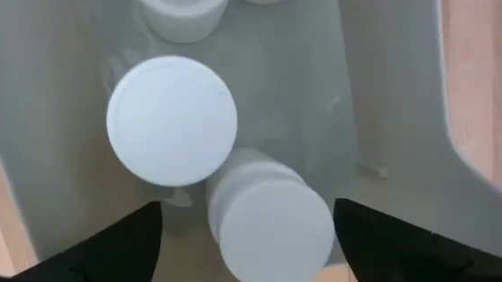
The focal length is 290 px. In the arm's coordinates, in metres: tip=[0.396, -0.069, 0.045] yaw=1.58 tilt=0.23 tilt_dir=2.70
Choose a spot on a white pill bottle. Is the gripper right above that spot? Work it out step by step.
White pill bottle: pixel (269, 229)
Where the gripper would land: (246, 208)
Error right in the picture: about 0.001 m
Error up in the picture: about 0.002 m
Picture right, in the arm's axes = (cos(yaw), sin(yaw)) = (cos(1.58), sin(1.58)) = (-0.009, 1.000)
Picture up, in the arm's axes = (-sin(yaw), cos(yaw)) = (-1.000, -0.009)
Move = error right * picture right + error up * picture up = 0.001 * (-0.009, 1.000) + 0.002 * (-1.000, -0.009) = (-0.002, 0.001) m
Goal = tip + move = (0.396, -0.069) + (-0.002, 0.001) = (0.394, -0.068) m
Distance to move = sqrt((-0.002)^2 + 0.001^2) = 0.002 m
Lined up (within 0.02 m)? 0.002 < 0.02, so yes
